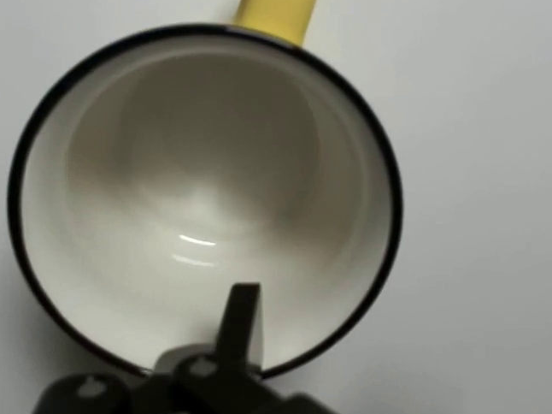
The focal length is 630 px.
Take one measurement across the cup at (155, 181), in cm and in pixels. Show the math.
Actual span ≈ 9.1 cm
Edge pixels: (9, 226), (375, 116)
Span in the image = sqrt((375 - 9)^2 + (226 - 116)^2) = 382 px
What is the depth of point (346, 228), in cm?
18.9
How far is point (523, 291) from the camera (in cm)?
27.5
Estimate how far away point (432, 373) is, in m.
0.285
